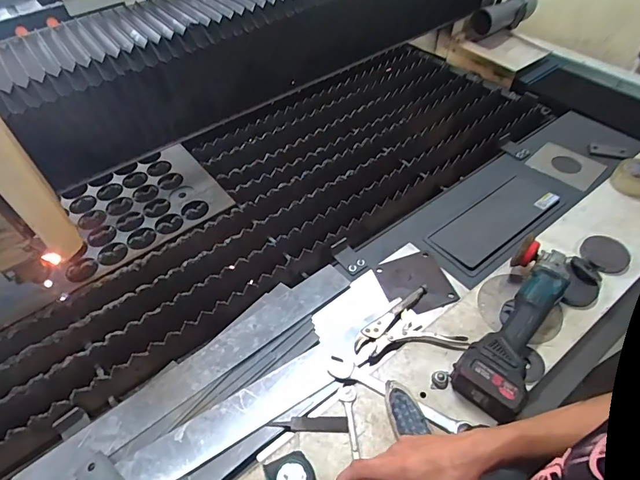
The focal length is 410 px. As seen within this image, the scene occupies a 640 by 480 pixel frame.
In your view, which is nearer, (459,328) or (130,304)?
(459,328)

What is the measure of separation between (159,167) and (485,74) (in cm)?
113.5

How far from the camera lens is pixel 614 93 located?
127.3 cm

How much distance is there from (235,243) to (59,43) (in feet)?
2.162

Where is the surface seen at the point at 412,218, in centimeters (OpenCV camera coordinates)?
(24.2, -5.7, 106.5)

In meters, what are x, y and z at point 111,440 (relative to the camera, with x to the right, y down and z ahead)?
(-0.376, 0.363, 0.732)

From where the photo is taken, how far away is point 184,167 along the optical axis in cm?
124.2

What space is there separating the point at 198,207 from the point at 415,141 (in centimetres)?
67.7

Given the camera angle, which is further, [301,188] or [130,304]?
[301,188]

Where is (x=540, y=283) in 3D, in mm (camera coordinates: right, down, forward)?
(425, 83, 784)

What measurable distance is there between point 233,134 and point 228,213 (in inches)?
15.92

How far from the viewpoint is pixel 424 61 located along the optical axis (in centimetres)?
151.2

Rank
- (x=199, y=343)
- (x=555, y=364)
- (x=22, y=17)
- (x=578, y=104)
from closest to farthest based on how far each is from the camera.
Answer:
(x=555, y=364), (x=199, y=343), (x=22, y=17), (x=578, y=104)

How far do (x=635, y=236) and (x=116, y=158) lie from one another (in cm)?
128.0

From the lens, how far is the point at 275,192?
45.62 inches

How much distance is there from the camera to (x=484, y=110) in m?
1.291

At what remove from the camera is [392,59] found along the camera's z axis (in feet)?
4.859

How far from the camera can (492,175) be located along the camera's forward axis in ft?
3.686

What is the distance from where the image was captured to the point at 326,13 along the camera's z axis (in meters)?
1.190

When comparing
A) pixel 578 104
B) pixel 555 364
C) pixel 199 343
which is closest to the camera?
pixel 555 364

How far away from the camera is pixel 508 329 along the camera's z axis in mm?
743

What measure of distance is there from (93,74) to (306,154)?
0.594 metres

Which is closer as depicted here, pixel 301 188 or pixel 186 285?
pixel 186 285
